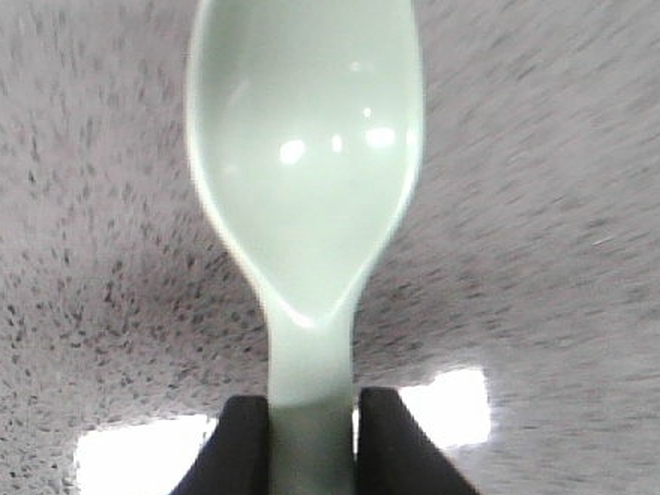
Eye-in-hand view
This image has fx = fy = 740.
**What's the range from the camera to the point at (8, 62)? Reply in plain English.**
The distance from the camera to the point at (8, 62) is 217 mm.

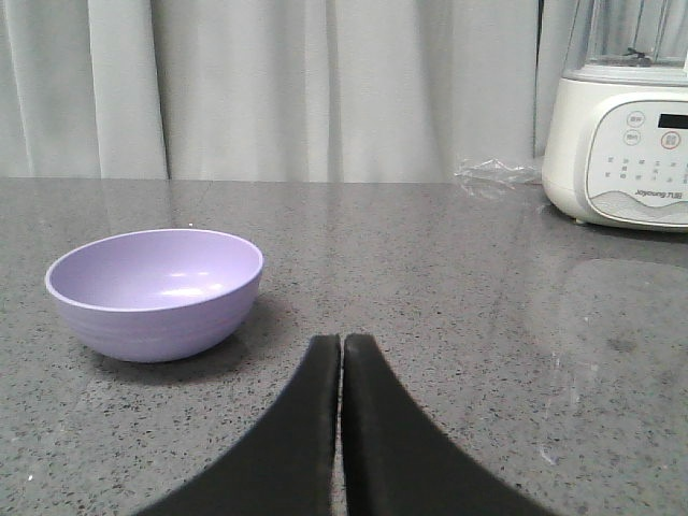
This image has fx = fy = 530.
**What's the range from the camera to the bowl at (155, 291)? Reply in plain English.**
The distance from the camera to the bowl at (155, 291) is 397 mm.

